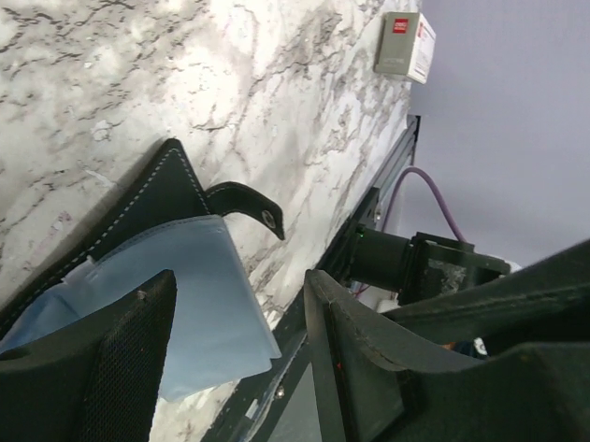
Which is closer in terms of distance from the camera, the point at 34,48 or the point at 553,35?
the point at 34,48

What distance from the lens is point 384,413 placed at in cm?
6.2

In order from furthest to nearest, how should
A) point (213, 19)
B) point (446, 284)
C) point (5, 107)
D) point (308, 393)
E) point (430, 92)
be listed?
point (430, 92), point (308, 393), point (446, 284), point (213, 19), point (5, 107)

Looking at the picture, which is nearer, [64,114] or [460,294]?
[64,114]

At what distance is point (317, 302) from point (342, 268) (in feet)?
1.095

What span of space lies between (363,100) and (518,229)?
17.60 inches

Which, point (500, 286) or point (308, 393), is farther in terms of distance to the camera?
point (308, 393)

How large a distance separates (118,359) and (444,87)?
64.7 centimetres

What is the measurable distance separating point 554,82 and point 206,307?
1.951 feet

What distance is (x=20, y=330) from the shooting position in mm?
116

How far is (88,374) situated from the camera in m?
0.068

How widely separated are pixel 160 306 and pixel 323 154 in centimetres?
24.1

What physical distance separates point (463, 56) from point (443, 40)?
3.6 cm

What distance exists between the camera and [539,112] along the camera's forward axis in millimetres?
596

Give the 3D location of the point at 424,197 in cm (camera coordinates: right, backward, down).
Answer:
(22.9, -75.1, -4.2)

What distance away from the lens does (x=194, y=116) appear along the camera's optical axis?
177mm

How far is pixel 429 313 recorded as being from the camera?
0.141 metres

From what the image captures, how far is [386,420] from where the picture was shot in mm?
61

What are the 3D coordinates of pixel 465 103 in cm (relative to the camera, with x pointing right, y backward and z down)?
(25.3, -63.1, -17.6)

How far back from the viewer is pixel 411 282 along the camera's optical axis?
42.0 centimetres

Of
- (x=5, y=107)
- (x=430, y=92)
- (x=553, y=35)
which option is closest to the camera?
(x=5, y=107)

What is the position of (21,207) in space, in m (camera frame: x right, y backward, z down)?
(-0.081, -0.113, -0.004)

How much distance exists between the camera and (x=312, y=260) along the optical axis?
38.2 centimetres
